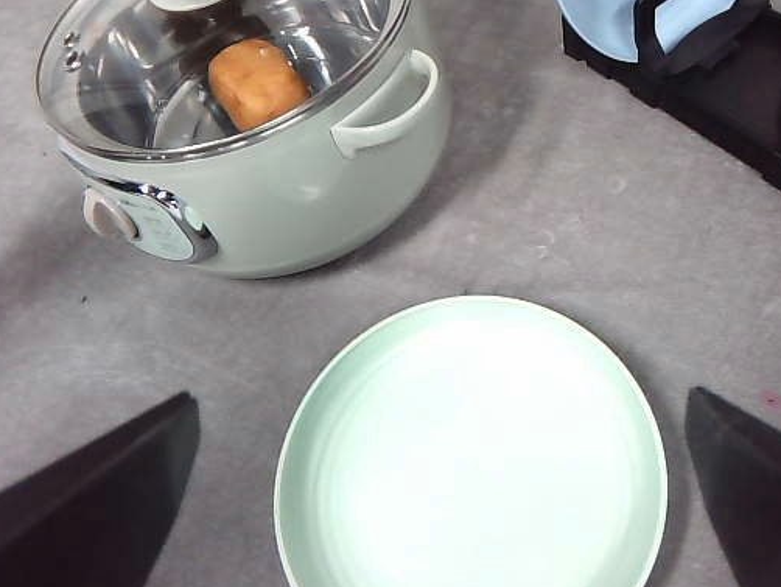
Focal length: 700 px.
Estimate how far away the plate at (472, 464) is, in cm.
36.2
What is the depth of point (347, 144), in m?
0.387
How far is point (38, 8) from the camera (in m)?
0.755
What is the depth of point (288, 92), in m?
0.456
